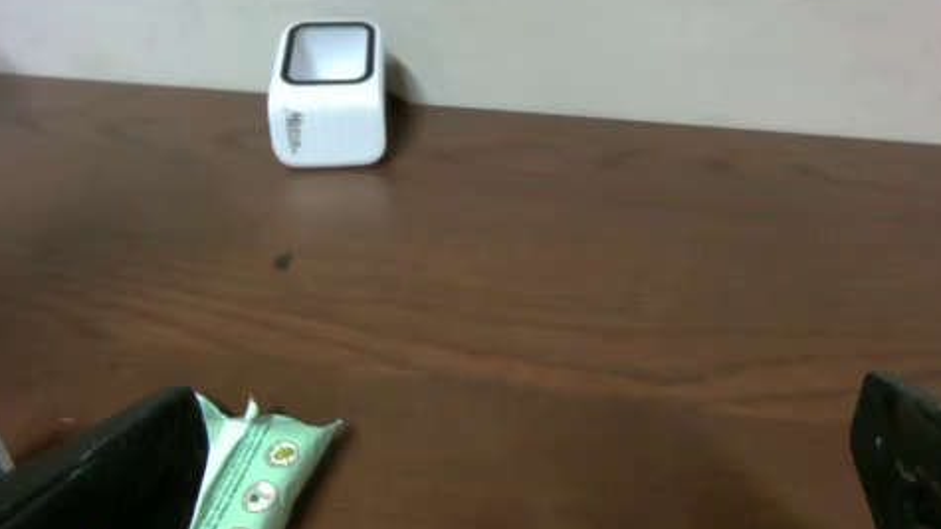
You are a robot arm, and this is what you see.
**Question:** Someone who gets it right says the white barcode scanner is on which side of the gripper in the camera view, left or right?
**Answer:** left

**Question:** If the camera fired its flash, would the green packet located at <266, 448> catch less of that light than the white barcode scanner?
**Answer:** no

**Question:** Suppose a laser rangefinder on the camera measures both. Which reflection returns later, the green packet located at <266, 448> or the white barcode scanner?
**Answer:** the white barcode scanner

